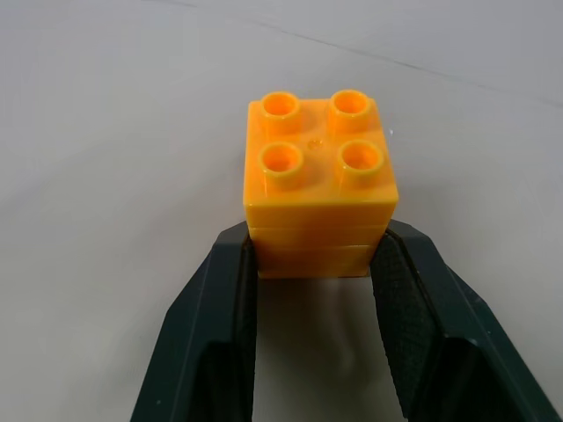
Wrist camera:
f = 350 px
(1) I need the width of the orange cube at (318, 184).
A) 6.4 centimetres
B) 3.1 centimetres
Solution: B) 3.1 centimetres
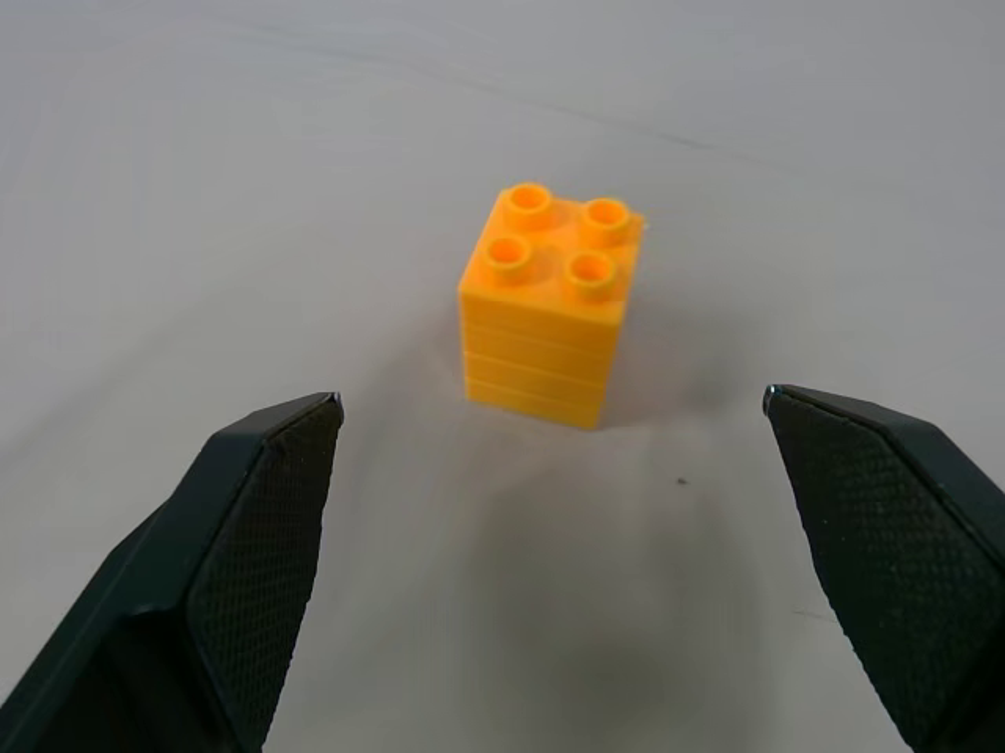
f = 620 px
(2) I need the width of the yellow-orange cube at (550, 306).
A) 3.3 centimetres
B) 1.4 centimetres
C) 2.1 centimetres
Solution: A) 3.3 centimetres
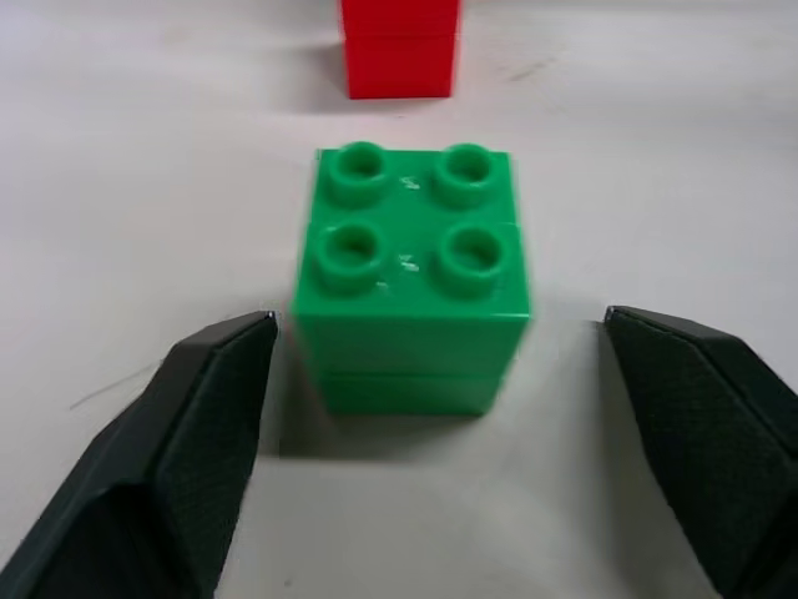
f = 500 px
(3) I need the width of the green cube at (410, 275).
A) 3.1 centimetres
B) 1.7 centimetres
Solution: A) 3.1 centimetres
